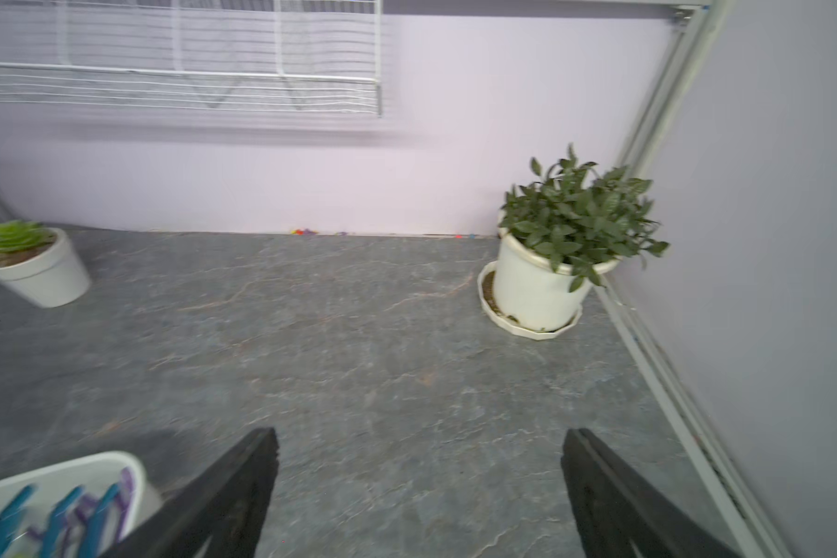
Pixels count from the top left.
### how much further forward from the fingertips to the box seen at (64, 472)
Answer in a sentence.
The gripper's remaining advance to be level with the box seen at (64, 472) is 11.9 cm.

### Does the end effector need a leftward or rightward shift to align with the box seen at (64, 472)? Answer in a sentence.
With the gripper as reference, the box seen at (64, 472) sits to the left.

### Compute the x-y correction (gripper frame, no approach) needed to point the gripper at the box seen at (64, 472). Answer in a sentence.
To center the box seen at (64, 472) on the tool axis, the gripper moves 33.2 cm left and 20.0 cm down.

